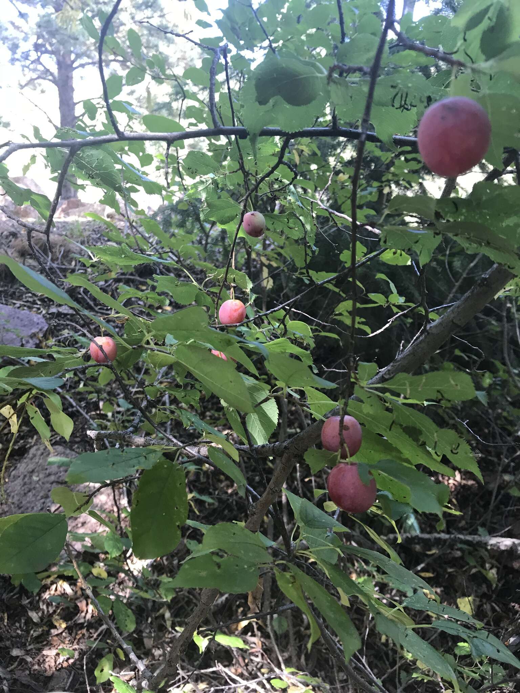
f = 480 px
* **the pink unripe plum seen at (453, 136) grip opening:** 2.6 centimetres
* **measured distance the pink unripe plum seen at (453, 136) to the pair of plums on branch seen at (347, 471):** 14.2 centimetres
* **approx. length of the pair of plums on branch:** 4.3 centimetres
* **the pink unripe plum seen at (453, 136) or the pair of plums on branch nearer camera:** The pink unripe plum
